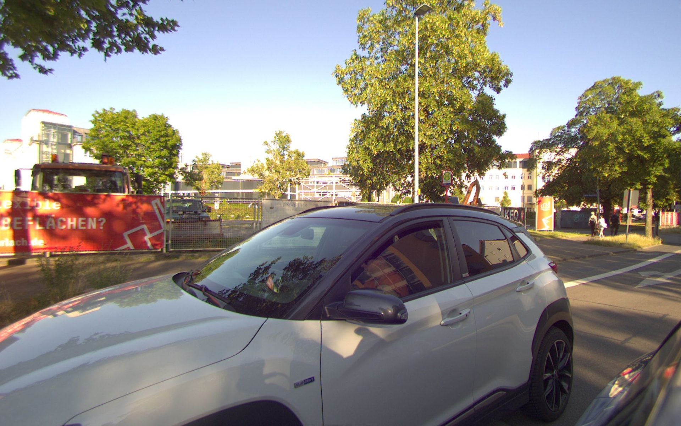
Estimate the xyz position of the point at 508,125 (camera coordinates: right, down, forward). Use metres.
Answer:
(7.44, -3.45, 15.19)

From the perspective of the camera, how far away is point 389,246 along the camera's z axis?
3692 mm

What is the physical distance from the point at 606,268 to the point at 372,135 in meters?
10.3

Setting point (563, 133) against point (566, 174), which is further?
point (563, 133)

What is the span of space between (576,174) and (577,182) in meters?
5.28

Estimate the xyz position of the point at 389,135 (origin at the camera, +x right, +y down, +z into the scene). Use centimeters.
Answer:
(249, -326, 1631)

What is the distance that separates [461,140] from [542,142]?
26810mm

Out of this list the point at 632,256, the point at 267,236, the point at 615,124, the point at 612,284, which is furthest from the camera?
the point at 615,124

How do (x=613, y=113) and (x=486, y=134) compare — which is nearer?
(x=486, y=134)

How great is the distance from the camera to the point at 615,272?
9530 millimetres

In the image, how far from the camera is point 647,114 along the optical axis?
65.1ft

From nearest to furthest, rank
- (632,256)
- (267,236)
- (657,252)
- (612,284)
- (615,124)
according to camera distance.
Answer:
(267,236) < (612,284) < (632,256) < (657,252) < (615,124)

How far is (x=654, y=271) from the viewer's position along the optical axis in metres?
9.82

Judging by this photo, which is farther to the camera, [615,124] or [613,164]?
[613,164]

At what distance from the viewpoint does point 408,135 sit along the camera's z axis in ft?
55.5

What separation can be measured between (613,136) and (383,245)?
24.3 metres

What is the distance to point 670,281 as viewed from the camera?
26.7 ft

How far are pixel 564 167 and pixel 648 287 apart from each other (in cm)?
3656

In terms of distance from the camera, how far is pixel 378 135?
1624 centimetres

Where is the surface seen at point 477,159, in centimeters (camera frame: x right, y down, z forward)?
(731, -243, 1816)

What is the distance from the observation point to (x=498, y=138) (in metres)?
18.0

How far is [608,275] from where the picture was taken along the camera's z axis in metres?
9.08

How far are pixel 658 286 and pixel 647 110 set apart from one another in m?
17.7
